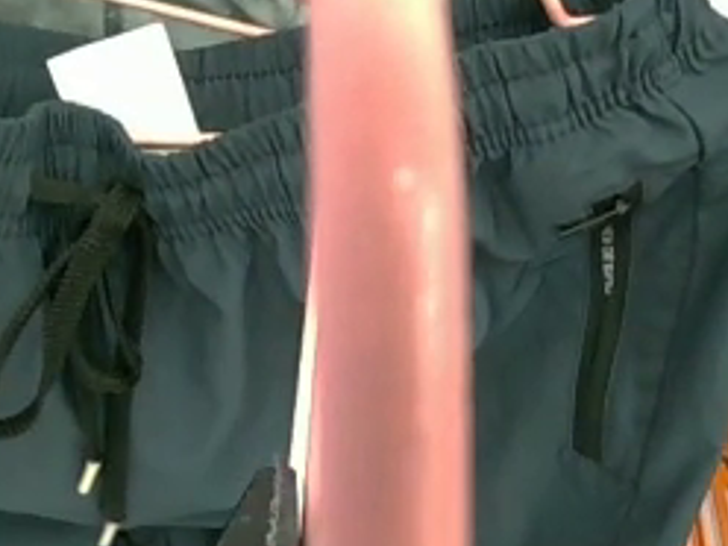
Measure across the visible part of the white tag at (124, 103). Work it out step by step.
Real span: about 3.1 cm
Opposite edges: (104, 38), (137, 142)
Span in pixels = sqrt((137 - 104)^2 + (142 - 38)^2) = 109 px
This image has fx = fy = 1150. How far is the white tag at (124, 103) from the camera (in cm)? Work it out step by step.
Depth = focal length * real span / span in pixels = 1150 * 3.1 / 109 = 32.7 cm
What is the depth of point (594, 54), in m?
0.293
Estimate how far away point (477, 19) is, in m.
0.323
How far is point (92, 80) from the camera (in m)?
0.331
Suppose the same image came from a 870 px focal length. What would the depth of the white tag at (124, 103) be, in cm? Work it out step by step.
Depth = focal length * real span / span in pixels = 870 * 3.1 / 109 = 24.7 cm
